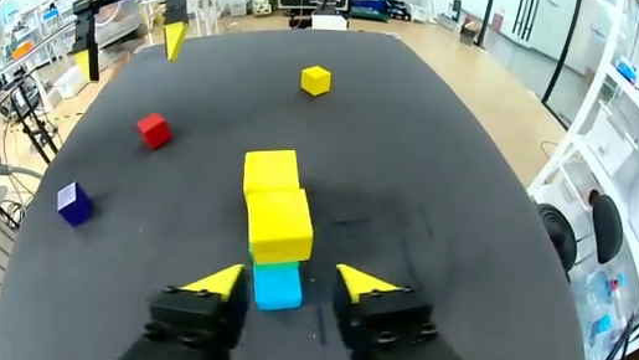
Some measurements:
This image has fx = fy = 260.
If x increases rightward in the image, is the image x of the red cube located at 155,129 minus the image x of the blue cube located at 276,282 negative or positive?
Negative
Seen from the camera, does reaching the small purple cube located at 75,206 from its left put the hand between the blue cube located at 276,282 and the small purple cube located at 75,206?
No
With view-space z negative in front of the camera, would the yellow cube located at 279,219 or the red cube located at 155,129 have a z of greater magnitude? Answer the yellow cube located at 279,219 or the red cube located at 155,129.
The red cube
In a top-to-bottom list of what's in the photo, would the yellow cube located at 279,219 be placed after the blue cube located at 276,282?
No
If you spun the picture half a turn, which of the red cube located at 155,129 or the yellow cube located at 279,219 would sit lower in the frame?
The red cube
